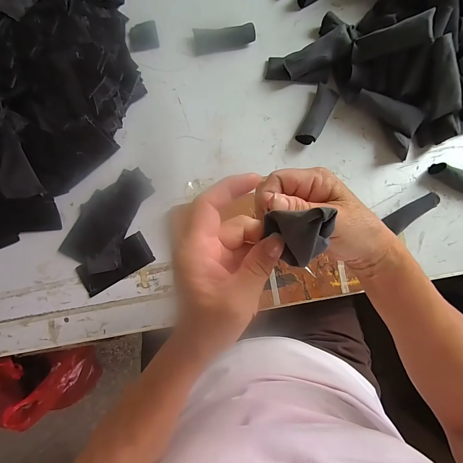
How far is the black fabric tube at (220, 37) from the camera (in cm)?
46.6
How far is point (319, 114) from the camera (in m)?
0.42
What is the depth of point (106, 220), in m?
0.42
